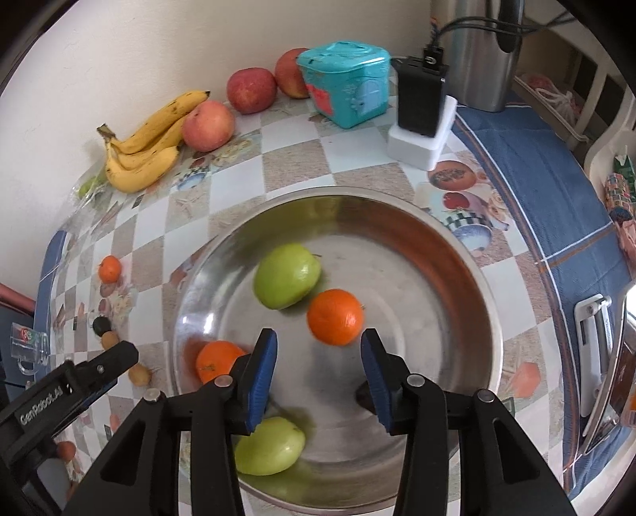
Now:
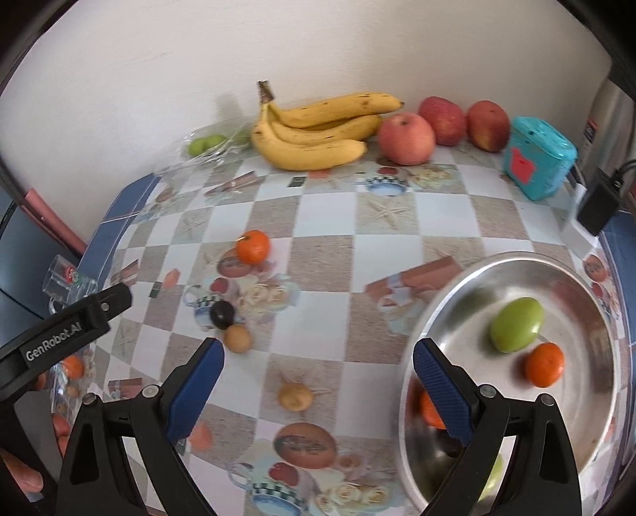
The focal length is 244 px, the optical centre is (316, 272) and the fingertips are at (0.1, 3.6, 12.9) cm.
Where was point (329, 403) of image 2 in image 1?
[163, 377]
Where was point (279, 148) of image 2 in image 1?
[121, 178]
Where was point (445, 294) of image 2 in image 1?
[196, 268]
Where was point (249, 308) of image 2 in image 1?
[116, 317]
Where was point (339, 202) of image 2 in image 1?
[158, 209]
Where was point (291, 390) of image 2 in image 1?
[131, 371]
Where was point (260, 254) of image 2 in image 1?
[112, 274]
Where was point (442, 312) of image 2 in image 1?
[204, 283]
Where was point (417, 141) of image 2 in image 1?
[206, 127]
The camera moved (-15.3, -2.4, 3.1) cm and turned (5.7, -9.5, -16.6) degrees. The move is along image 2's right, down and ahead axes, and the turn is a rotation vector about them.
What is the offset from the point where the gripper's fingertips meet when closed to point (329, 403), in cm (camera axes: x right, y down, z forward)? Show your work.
In image 1: (163, 377)
Lens distortion: too large to triangulate
Estimated depth ≈ 17.0 cm
Right of the camera ≈ 1.0 cm
Down from the camera ≈ 10.1 cm
From the fingertips = (right, down, depth) − fingertips = (1.0, 10.1, 17.0) − (0.1, 3.6, 12.9) = (0.9, 6.5, 4.1) cm
Between the fingers? no
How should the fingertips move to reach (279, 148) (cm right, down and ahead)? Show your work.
In image 1: (121, 178)
Lens distortion: too large to triangulate
Estimated depth ≈ 29.5 cm
Right of the camera ≈ -5.0 cm
Down from the camera ≈ -16.7 cm
From the fingertips = (right, down, depth) − fingertips = (-5.0, -16.7, 29.5) − (0.1, 3.6, 12.9) = (-5.1, -20.3, 16.6) cm
Between the fingers? no
